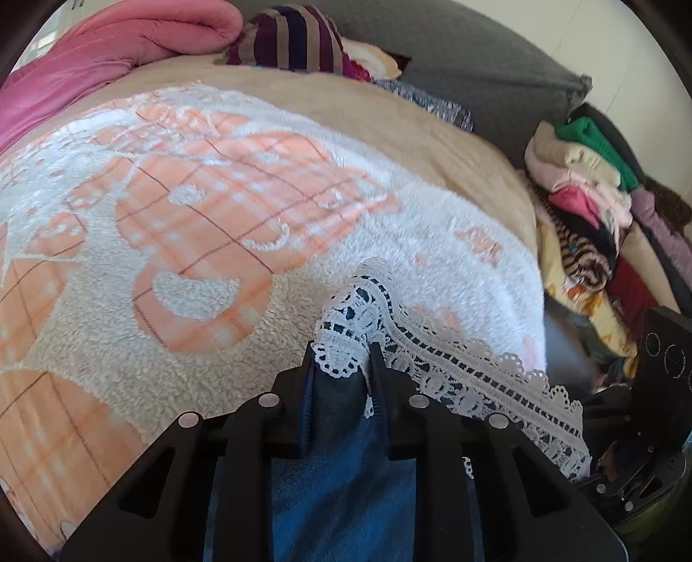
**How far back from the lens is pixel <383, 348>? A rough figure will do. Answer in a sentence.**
The distance between the lens and pixel <383, 348> is 5 in.

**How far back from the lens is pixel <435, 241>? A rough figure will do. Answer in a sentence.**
The distance between the lens and pixel <435, 241> is 9 in.

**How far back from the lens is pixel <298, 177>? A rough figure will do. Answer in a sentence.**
The distance between the lens and pixel <298, 177> is 9 in.

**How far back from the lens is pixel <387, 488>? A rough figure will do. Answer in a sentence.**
The distance between the lens and pixel <387, 488> is 4 in.

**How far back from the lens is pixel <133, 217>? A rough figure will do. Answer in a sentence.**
The distance between the lens and pixel <133, 217> is 6 in.

